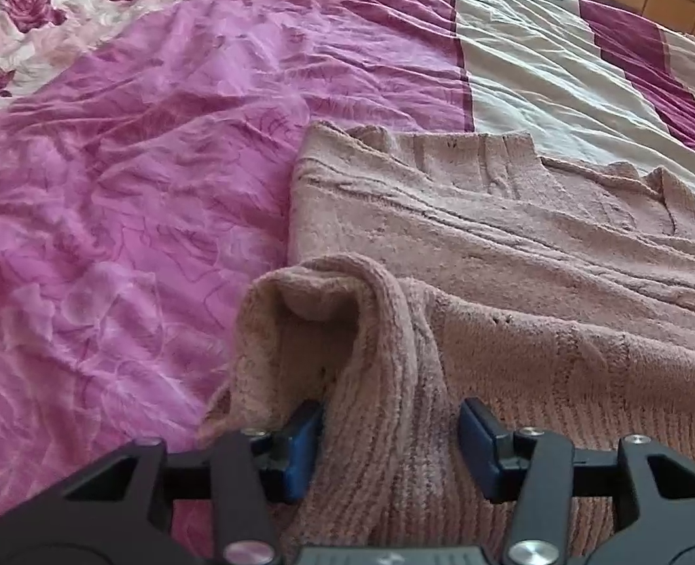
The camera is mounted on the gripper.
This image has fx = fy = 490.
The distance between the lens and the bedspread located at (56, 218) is 22.2 cm.
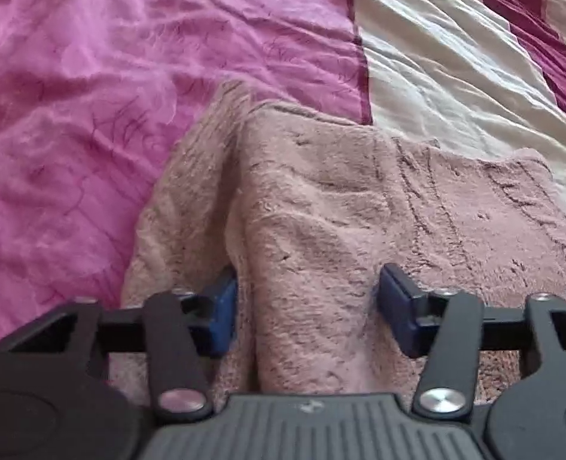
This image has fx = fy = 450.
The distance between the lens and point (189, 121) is 24.0 cm.
